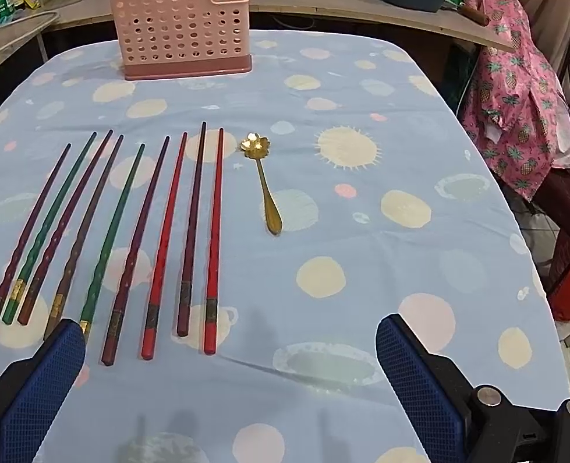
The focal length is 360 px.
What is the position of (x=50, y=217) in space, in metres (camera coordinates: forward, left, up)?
(0.280, 0.213, 0.012)

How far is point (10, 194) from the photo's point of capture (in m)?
0.297

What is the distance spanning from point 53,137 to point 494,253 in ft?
1.612

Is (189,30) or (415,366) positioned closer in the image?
(415,366)

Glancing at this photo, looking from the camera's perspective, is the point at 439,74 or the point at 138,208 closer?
the point at 138,208

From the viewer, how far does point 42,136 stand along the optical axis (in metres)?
0.361

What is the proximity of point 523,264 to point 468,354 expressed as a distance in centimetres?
11.7

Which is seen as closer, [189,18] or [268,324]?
[268,324]

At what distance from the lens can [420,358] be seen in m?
0.089

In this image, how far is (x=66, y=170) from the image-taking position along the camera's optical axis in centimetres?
32.4

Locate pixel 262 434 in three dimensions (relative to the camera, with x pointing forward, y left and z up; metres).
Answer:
(0.190, 0.010, -0.120)

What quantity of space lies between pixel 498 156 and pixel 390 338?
1.006 metres

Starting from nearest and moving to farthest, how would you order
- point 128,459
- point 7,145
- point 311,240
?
point 128,459 < point 311,240 < point 7,145

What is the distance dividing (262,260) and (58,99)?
401mm

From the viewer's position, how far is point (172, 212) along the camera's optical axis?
0.962 ft

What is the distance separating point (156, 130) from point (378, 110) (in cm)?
26.5

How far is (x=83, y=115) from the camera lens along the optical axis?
39.2cm

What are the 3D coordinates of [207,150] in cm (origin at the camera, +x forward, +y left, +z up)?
(35.0, 7.7, 8.1)

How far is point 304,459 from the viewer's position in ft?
0.593

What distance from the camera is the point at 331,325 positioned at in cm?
24.0

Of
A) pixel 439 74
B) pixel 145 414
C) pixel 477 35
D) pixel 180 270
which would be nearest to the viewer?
pixel 145 414

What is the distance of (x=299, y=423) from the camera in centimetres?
19.6

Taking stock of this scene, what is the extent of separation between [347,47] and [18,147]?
0.529 metres
